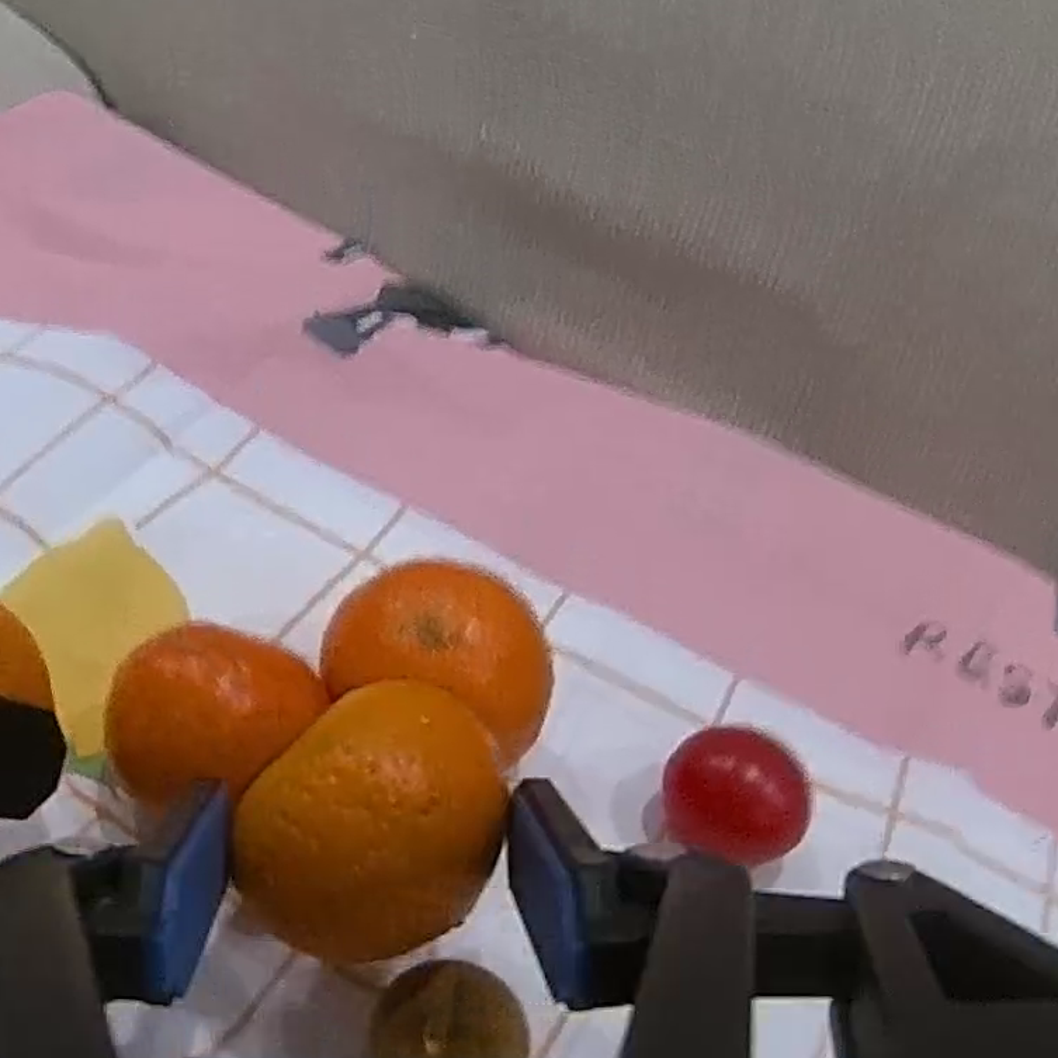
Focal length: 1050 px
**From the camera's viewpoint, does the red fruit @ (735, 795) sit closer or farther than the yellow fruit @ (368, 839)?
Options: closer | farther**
farther

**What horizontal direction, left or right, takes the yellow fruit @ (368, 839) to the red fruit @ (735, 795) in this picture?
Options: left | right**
right

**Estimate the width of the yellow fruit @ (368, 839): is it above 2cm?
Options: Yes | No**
Yes

